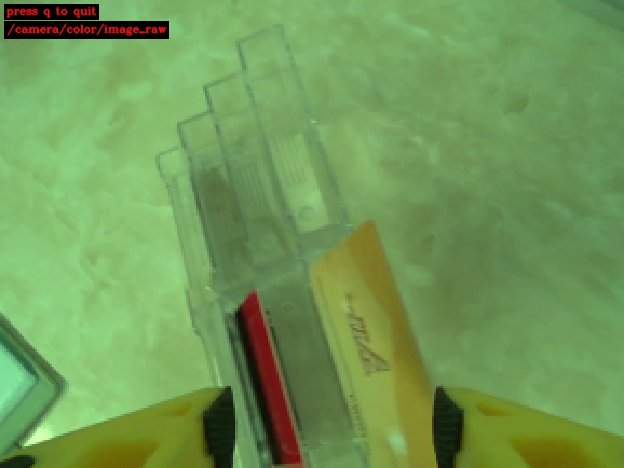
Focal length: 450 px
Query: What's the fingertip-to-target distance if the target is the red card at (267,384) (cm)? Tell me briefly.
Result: Around 11 centimetres to the red card at (267,384).
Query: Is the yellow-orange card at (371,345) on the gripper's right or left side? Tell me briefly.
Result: The answer is right.
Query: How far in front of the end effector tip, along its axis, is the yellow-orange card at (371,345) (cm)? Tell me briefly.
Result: About 7 centimetres, forward only.
